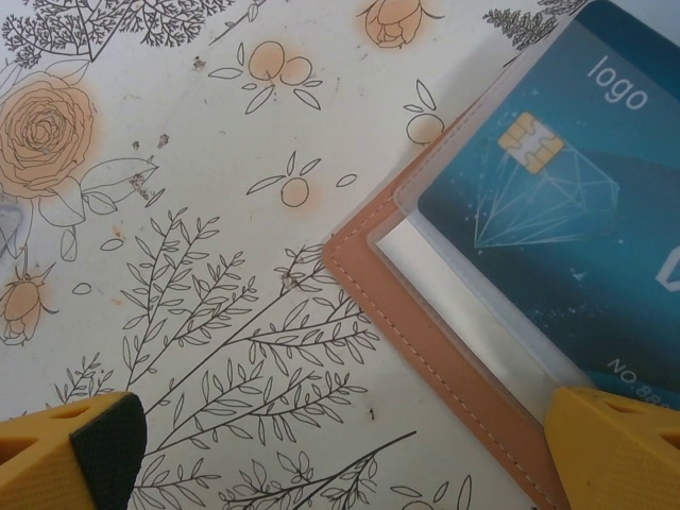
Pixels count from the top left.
depth from camera for pixel 27,234 5.1 inches.
Kindly provide the distance between pixel 639,225 and the tan card holder at 446,351. 1.9 inches.
Which is nearer to the camera, would you say: pixel 639,225 or the tan card holder at 446,351? Pixel 639,225.
How far back from the lens is the teal credit card at 553,202? 3.5 inches.
What distance separates pixel 524,272 from the camera? 3.7 inches.
Compare the depth of pixel 368,388 and pixel 647,141. Which is farther? Pixel 368,388.
